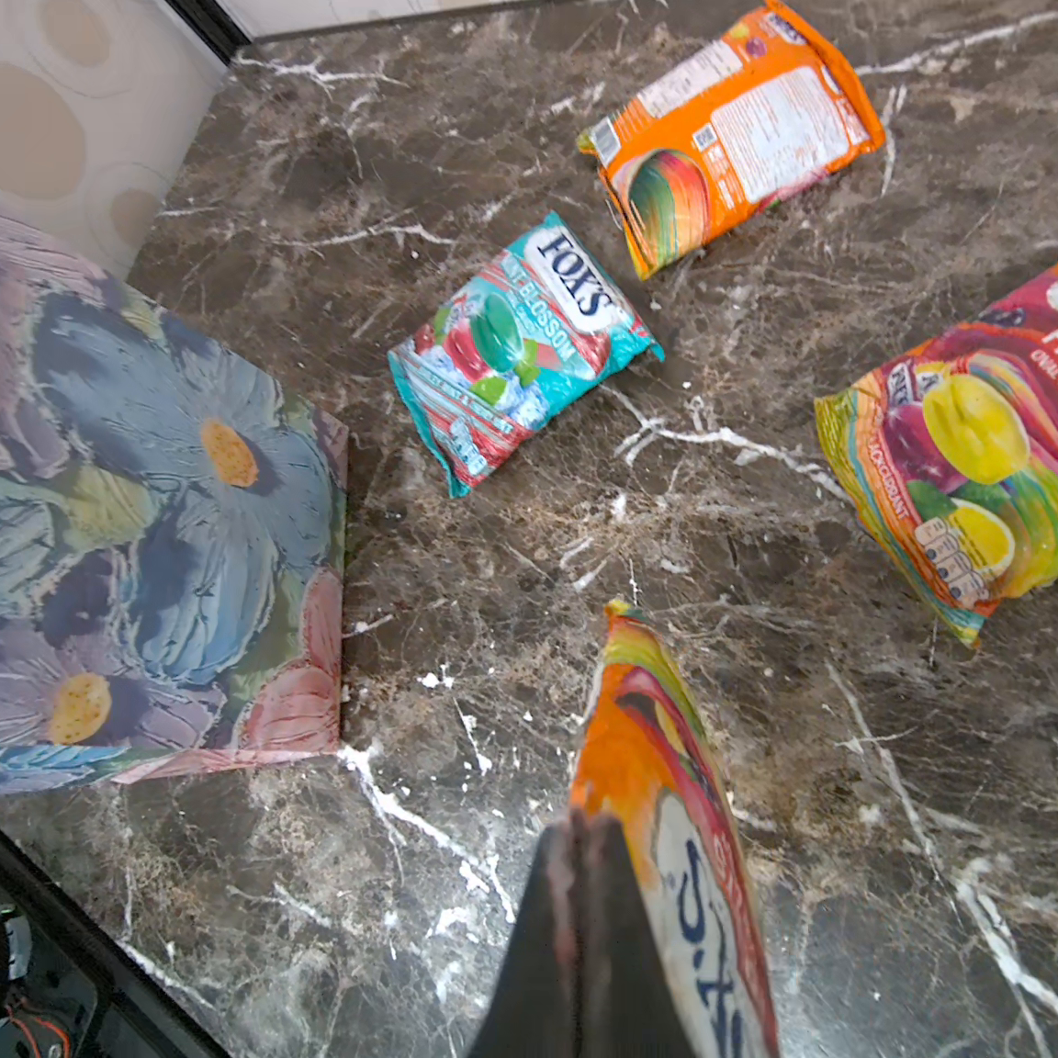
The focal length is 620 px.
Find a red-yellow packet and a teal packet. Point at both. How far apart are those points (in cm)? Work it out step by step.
Red-yellow packet: pixel (758, 118), depth ~ 35.5 cm
Teal packet: pixel (537, 329), depth ~ 36.3 cm
Gap in the image plane ~ 16.9 cm
Depth gap = 36.3 - 35.5 = 0.8 cm
Straight-line distance = sqrt(gap in the image plane**2 + depth gap**2) = sqrt(16.9**2 + 0.8**2) = 16.9 cm
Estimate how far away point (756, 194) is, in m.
0.356
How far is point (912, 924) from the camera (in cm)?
25.0
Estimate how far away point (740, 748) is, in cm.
29.3
